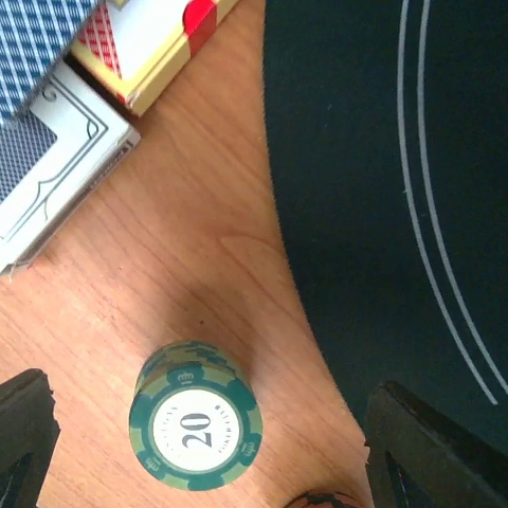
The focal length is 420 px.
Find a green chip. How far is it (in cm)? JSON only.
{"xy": [196, 425], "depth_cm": 12.3}
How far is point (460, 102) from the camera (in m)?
0.138
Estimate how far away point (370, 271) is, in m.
0.145
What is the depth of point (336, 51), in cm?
13.8
